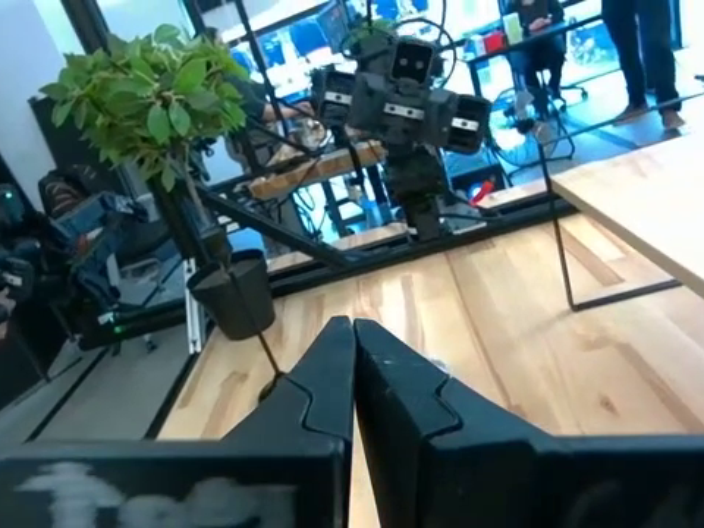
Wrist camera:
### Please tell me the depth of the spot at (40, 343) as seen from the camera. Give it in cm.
around 283.0cm

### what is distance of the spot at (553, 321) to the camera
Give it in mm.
around 504mm

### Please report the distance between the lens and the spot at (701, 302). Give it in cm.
around 46.3cm

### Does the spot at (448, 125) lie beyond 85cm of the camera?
nope

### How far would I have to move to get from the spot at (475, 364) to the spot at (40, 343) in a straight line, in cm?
around 315.3cm

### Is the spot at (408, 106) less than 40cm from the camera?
nope

